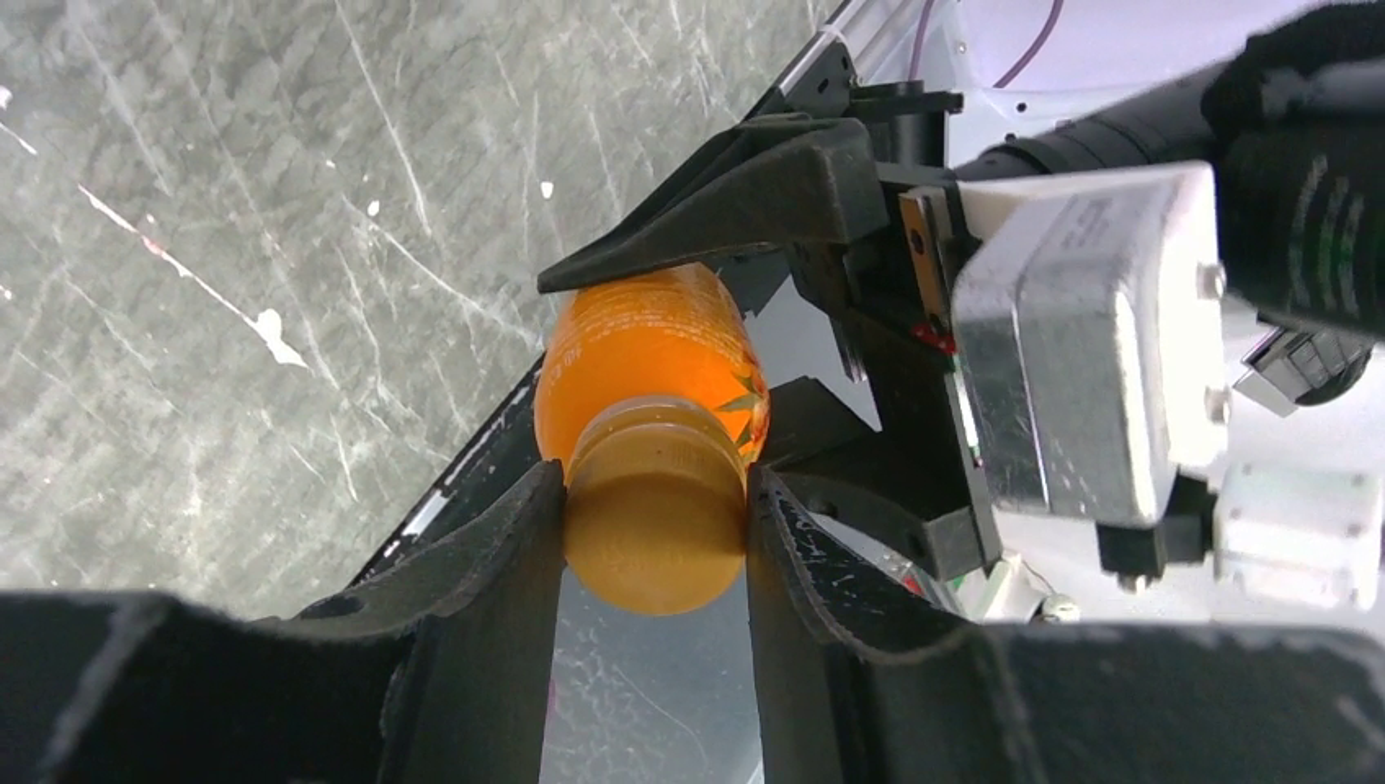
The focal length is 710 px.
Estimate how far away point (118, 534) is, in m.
0.324
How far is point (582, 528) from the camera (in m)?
0.137
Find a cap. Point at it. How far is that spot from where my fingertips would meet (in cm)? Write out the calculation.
Where the fingertips would meet: pixel (661, 479), depth ≈ 14.9 cm
Cap: pixel (655, 477), depth ≈ 13.6 cm
Forward = object depth - fingertip depth = 13.6 - 14.9 = -1.3 cm
Right of the fingertips ≈ -0.1 cm
Down from the fingertips ≈ -0.2 cm
Straight-line distance = √(forward² + right² + down²) = √((-1.3)² + (-0.1)² + (-0.2)²) = 1.3 cm
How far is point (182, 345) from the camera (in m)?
0.326
